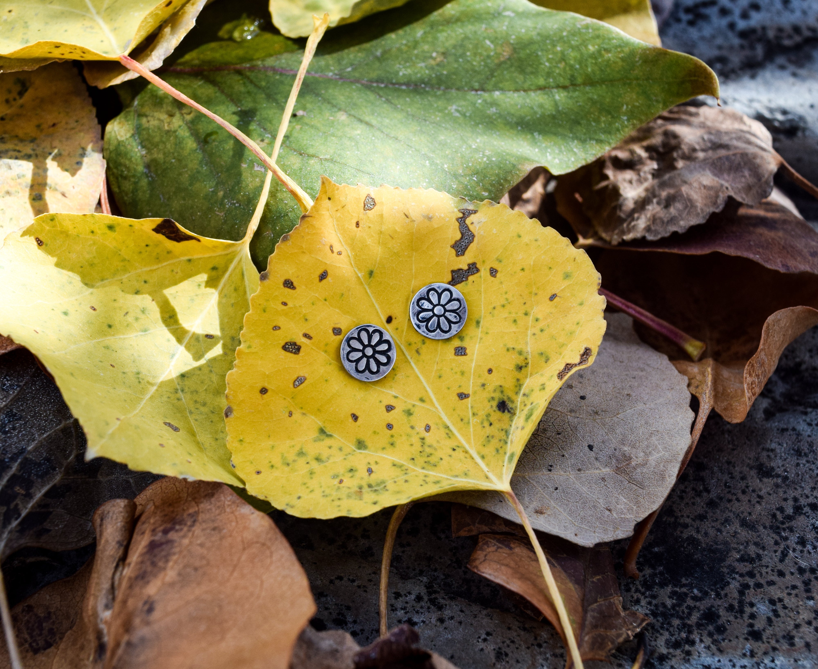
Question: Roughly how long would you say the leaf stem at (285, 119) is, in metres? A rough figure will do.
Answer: About 0.04 m, I think.

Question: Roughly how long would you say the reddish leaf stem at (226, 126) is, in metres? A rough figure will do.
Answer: About 0.04 m, I think.

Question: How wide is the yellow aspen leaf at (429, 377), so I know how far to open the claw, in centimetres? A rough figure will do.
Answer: Something like 6 cm.

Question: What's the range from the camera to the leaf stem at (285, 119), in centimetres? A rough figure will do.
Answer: It's 15 cm away.

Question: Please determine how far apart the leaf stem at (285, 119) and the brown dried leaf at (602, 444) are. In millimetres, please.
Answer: 73 mm

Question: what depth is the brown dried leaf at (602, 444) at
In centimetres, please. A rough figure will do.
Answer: Somewhere near 14 cm.

